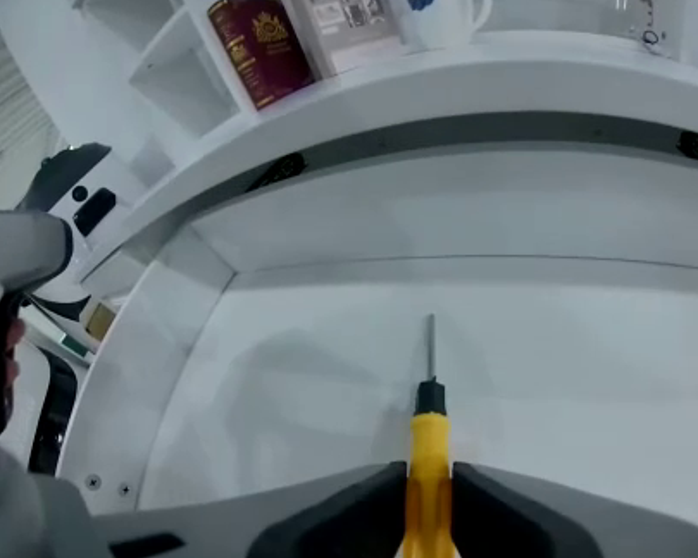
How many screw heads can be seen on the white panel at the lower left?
Two
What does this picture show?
A gripper holds a yellow and black screwdriver over an empty, open white drawer, with a dark red container and a white mug on the surface above.
Now determine: the surface at (347, 489) or the surface at (421, 460), which is farther from the camera?
the surface at (421, 460)
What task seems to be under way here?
Putting a screwdriver in a drawer
What is the depth value of the screwdriver near (428, 464) (centimeters)? Round it.
9 cm
